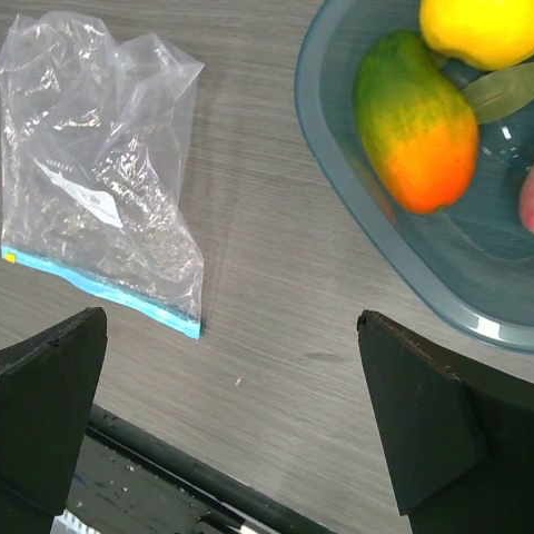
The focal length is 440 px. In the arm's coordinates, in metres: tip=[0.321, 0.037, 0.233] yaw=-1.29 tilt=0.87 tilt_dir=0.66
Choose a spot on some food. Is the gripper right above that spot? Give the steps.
Food: pixel (413, 122)
Spot straight below the gripper: (345, 269)
Error right in the image ~ 0.050 m
Error up in the image ~ 0.096 m
Image right, in the arm's axes = (cos(yaw), sin(yaw)) = (cos(-1.29), sin(-1.29)) = (0.277, -0.961)
Image up, in the arm's axes = (-sin(yaw), cos(yaw)) = (0.961, 0.277)
Move = error right * image right + error up * image up = 0.050 * (0.277, -0.961) + 0.096 * (0.961, 0.277) = (0.106, -0.021) m
New position = tip + move = (0.321, 0.037) + (0.106, -0.021) = (0.427, 0.016) m
Distance to move = sqrt(0.106**2 + (-0.021)**2) = 0.108 m
Lined up (within 0.02 m)? 0.108 >= 0.02, so no
